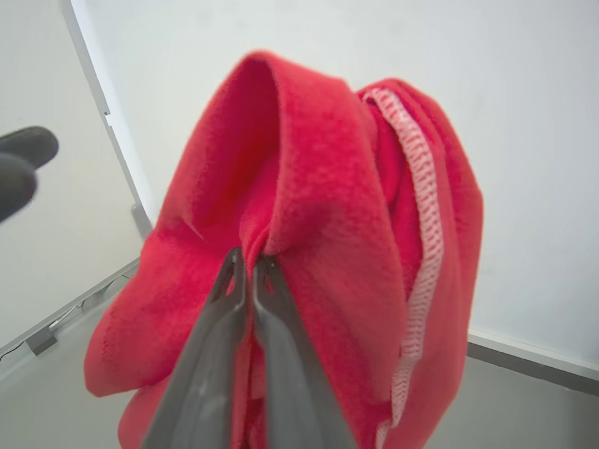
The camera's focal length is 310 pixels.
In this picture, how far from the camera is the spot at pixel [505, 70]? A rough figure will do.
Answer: 397 millimetres
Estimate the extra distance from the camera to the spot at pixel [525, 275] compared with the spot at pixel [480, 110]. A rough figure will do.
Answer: 72 millimetres
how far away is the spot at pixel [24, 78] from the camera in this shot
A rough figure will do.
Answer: 629 millimetres
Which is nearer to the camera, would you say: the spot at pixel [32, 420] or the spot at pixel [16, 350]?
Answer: the spot at pixel [32, 420]
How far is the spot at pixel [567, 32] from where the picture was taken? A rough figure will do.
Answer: 356 millimetres
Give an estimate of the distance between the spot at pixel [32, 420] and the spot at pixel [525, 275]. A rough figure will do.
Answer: 914 millimetres
